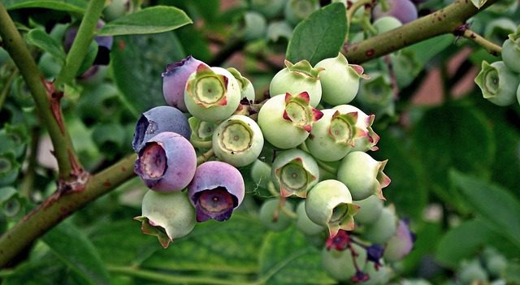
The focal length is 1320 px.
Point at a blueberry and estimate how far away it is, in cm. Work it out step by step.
Position in the image: (166, 162)
Edges: (143, 181), (190, 144)
Apparent size = √((190 - 143)² + (181 - 144)²) = 60 px
Actual size ≈ 1.3 cm
Distance from the camera = focal length × actual size / apparent size = 1320 × 1.3 / 60 = 28.6 cm
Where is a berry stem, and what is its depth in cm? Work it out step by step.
Position in the image: (483, 42)
Edges: (464, 31), (500, 53)
Apparent size = √((500 - 464)² + (53 - 31)²) = 42 px
Actual size ≈ 1.0 cm
Distance from the camera = focal length × actual size / apparent size = 1320 × 1.0 / 42 = 31.4 cm
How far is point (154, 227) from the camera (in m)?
0.287
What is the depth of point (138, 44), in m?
0.414
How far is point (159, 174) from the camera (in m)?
0.279
